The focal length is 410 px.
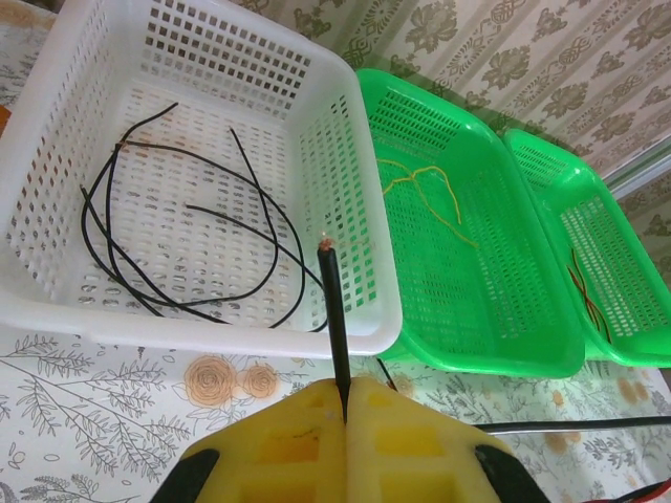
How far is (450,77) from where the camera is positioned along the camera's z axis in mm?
580

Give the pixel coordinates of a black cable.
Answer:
[332, 304]

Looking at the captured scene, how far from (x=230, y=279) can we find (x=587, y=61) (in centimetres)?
59.2

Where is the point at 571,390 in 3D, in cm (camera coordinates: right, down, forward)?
(31.1, 18.4, 54.0)

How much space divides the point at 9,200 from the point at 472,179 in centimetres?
53.7

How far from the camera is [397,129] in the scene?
57.0cm

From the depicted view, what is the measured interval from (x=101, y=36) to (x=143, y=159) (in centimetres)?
10.5

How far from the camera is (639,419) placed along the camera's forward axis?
58.1cm

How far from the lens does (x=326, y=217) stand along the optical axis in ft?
1.334

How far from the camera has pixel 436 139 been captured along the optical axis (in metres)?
0.592

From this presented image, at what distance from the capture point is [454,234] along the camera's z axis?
573 mm

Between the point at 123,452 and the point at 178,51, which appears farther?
the point at 178,51

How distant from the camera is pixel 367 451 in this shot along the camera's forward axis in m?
0.063

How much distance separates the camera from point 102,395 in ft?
0.916

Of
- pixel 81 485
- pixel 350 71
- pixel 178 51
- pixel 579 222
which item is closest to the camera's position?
pixel 81 485

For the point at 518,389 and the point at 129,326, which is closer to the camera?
the point at 129,326

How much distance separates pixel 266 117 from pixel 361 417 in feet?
1.521

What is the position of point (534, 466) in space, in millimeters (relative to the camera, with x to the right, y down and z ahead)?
(213, 234, 441)
